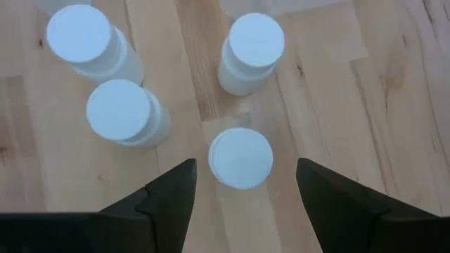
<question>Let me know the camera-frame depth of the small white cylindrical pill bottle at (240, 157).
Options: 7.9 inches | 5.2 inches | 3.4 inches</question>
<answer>5.2 inches</answer>
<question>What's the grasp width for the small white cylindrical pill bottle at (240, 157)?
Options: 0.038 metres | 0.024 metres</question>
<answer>0.038 metres</answer>
